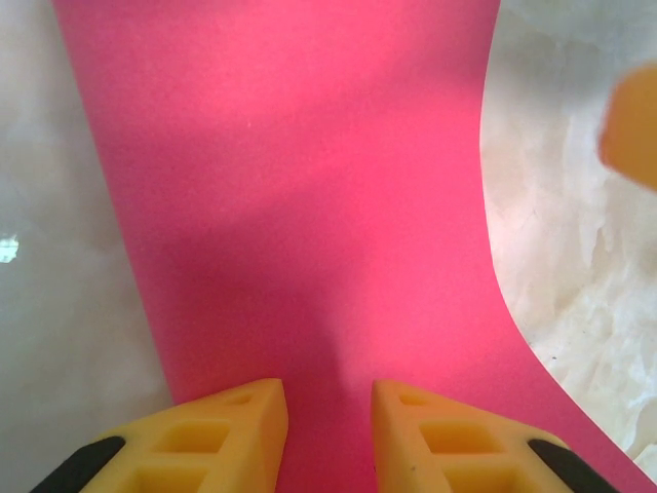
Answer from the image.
point x=70, y=198 camera depth ... 0.07 m.
point x=175, y=169 camera depth ... 0.08 m.
point x=496, y=234 camera depth ... 0.12 m.
point x=636, y=357 camera depth ... 0.17 m.
point x=502, y=234 camera depth ... 0.12 m.
the pink paper at pixel x=308, y=206 camera depth ... 0.09 m.
lens-to-point x=63, y=193 distance ... 0.07 m.
